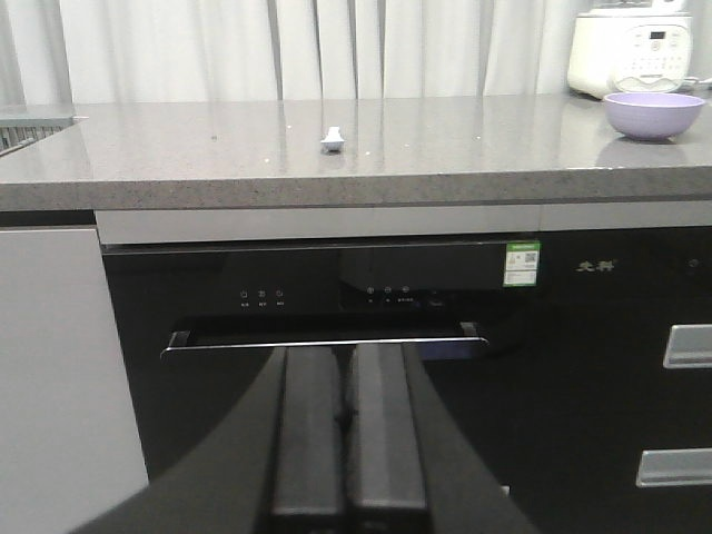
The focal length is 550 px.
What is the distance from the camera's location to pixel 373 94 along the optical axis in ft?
4.26

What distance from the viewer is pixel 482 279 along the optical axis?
77.3 cm

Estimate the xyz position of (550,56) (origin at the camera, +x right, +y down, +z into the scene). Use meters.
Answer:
(0.472, -0.426, 1.264)

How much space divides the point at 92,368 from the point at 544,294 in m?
0.66

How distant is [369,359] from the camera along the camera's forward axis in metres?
0.10

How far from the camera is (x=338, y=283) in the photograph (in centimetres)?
76.6

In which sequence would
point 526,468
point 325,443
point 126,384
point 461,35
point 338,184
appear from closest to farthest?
point 325,443, point 338,184, point 126,384, point 526,468, point 461,35

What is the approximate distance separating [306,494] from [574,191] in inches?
28.50

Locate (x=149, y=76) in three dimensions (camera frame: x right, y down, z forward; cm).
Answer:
(-45.1, -38.9, 129.3)

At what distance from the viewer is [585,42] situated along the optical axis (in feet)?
3.81

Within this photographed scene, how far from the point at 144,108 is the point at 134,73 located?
0.12 meters

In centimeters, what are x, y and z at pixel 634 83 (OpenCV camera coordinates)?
(58.1, -31.7, 110.7)

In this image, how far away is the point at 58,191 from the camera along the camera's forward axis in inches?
28.11

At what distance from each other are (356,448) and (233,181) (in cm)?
65.4

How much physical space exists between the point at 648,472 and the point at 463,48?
920 mm

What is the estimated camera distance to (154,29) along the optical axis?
125.3 centimetres

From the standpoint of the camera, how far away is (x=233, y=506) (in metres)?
0.07

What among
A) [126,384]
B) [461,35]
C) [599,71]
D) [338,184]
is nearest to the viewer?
[338,184]

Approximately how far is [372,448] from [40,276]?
784 mm

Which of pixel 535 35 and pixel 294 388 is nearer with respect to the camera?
pixel 294 388

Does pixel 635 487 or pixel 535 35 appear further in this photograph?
pixel 535 35

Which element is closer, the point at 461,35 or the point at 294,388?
the point at 294,388

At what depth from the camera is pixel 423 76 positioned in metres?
1.29
